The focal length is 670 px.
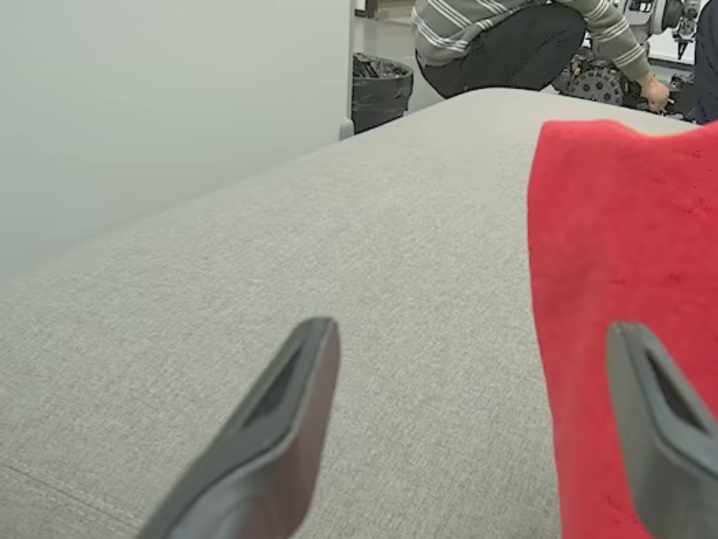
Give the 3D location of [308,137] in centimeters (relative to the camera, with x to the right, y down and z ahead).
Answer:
(-8.4, -23.3, 122.2)

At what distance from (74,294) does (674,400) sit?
1.464 ft

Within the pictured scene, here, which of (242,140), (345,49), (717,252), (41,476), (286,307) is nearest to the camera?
(717,252)

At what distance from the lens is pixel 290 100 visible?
3.793 ft

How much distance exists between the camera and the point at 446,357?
1.299ft

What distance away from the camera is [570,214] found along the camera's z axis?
18.0 centimetres

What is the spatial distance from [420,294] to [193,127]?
63.1 cm

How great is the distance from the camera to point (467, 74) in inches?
73.99

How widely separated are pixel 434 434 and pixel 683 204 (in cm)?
22.0

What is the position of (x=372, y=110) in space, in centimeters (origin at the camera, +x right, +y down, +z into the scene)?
(3.2, -31.8, 136.5)

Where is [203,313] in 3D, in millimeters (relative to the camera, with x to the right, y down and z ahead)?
(-96, 28, 437)

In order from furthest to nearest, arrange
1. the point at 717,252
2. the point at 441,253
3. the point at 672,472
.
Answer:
the point at 441,253
the point at 717,252
the point at 672,472

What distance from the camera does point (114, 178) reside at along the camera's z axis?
0.890 metres

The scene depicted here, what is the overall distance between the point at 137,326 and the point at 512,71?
161.9cm

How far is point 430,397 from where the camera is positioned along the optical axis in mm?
366

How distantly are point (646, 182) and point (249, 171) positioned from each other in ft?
3.238

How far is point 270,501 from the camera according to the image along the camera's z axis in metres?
0.081

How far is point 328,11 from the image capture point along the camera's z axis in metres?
1.180

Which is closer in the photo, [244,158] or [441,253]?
[441,253]

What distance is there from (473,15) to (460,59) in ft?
0.387

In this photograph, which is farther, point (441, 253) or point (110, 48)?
point (110, 48)

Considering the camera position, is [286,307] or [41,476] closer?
[41,476]

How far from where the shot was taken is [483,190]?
641 mm
